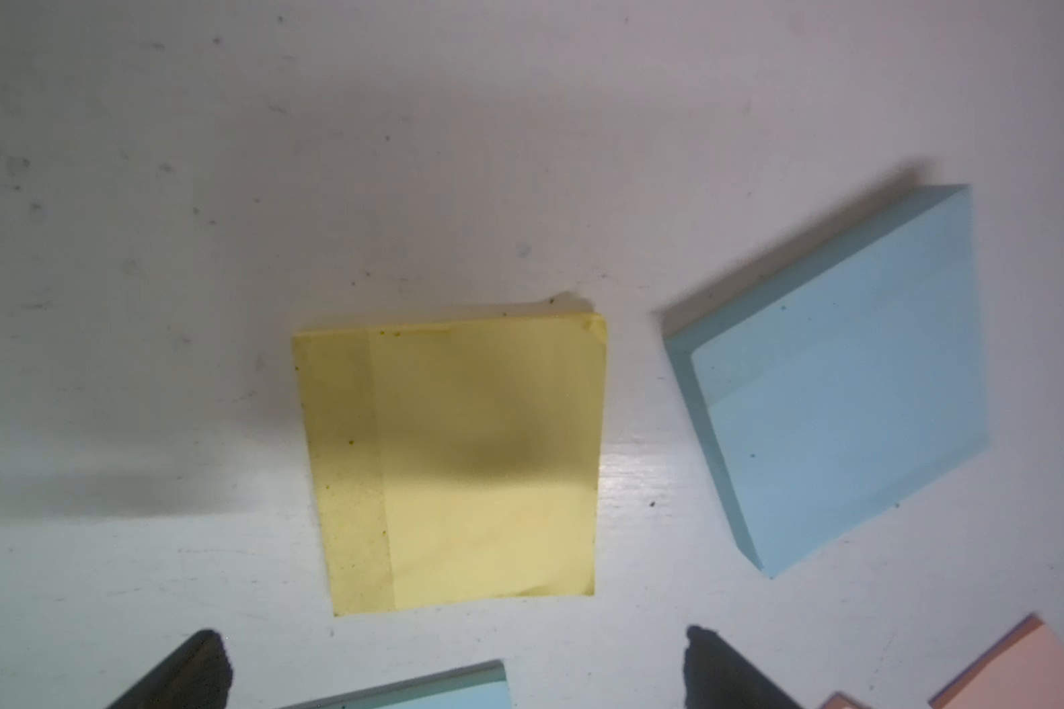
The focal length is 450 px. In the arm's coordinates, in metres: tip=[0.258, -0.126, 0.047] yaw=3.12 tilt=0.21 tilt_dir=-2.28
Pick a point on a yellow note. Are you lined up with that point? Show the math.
Yellow note: at (454, 461)
Spot straight below the gripper: (448, 545)
Error right in the picture ≈ 0.002 m
Error up in the picture ≈ 0.024 m
Picture right, in the arm's axes = (cos(yaw), sin(yaw)) = (cos(3.12), sin(3.12)) = (-1.000, 0.022)
Picture up, in the arm's axes = (-sin(yaw), cos(yaw)) = (-0.022, -1.000)
Move = error right · picture right + error up · picture up = 0.002 · (-1.000, 0.022) + 0.024 · (-0.022, -1.000) = (-0.003, -0.024) m
Target = tip + move = (0.258, -0.126) + (-0.003, -0.024) = (0.255, -0.150) m
Distance to move = √((-0.003)² + (-0.024)²) = 0.024 m
Lined up (within 0.02 m)? 0.024 ≥ 0.02, so no
